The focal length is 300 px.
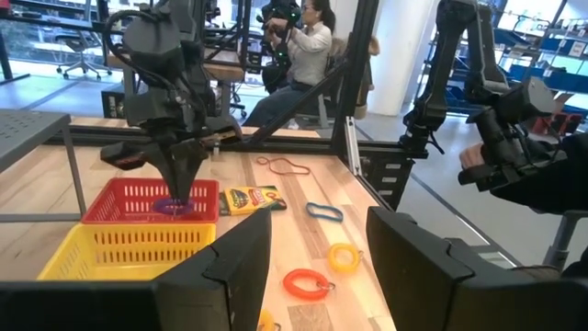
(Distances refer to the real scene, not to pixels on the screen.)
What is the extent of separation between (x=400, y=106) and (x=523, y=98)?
12.537 ft

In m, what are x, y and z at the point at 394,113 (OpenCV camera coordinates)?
(1.356, -0.753, 4.083)

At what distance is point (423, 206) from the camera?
2344mm

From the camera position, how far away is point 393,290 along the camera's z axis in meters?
0.09

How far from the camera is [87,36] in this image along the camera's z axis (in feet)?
11.40

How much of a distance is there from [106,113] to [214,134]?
2450mm

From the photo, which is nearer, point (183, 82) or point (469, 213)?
point (183, 82)

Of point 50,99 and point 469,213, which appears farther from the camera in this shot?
point 50,99

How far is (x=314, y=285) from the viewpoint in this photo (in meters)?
0.38

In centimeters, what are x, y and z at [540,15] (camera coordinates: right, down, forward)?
(345.0, -215.8, 415.1)

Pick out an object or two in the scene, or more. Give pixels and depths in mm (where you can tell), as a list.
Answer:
- red basket (129, 199): 439 mm
- person (308, 46)
- purple ring (173, 207)

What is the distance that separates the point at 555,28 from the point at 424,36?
2097 mm

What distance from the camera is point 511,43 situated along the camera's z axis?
429.5cm

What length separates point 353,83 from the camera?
0.70 metres

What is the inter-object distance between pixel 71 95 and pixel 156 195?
386.2 cm

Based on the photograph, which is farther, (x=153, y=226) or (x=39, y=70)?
(x=39, y=70)

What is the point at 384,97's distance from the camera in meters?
3.95

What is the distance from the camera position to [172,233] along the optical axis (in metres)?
0.36
